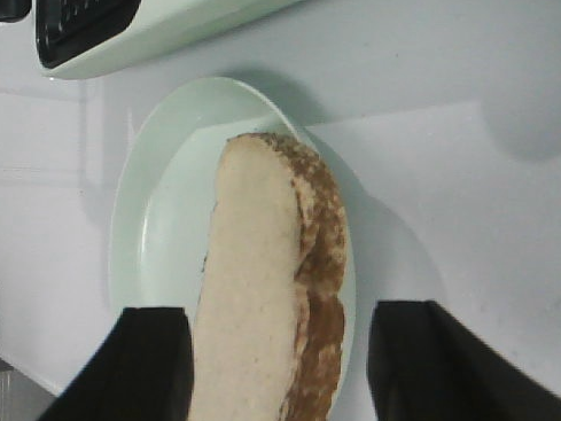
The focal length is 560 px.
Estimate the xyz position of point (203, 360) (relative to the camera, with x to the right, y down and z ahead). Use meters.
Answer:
(-0.031, 0.061, 0.231)

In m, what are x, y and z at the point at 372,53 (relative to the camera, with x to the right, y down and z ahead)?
(0.035, -0.059, 0.213)

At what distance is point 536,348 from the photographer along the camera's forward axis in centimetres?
17.2

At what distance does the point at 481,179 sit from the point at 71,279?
0.35m

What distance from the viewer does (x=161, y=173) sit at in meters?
0.32

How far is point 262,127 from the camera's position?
250 mm

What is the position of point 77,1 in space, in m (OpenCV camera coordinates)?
(-0.106, -0.109, 0.292)

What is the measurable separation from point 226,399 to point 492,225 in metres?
0.11

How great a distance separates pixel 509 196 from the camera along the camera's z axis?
17.7cm

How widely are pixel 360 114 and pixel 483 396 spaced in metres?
0.15

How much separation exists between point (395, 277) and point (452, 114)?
6.0 cm

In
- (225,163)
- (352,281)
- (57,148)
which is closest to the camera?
(352,281)

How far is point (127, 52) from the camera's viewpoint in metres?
0.26

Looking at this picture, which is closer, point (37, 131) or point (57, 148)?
point (57, 148)

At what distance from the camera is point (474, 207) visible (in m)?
0.18

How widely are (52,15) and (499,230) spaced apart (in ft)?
0.88

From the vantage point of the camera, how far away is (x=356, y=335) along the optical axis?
0.22m

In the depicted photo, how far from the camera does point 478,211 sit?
0.602ft

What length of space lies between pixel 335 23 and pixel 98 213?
0.25 m

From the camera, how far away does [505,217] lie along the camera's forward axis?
17.8 cm

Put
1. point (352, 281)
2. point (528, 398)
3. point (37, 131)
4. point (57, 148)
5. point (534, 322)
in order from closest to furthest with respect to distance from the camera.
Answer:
1. point (528, 398)
2. point (534, 322)
3. point (352, 281)
4. point (57, 148)
5. point (37, 131)

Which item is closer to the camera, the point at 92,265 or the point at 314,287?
the point at 314,287

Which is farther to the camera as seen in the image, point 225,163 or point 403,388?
point 225,163
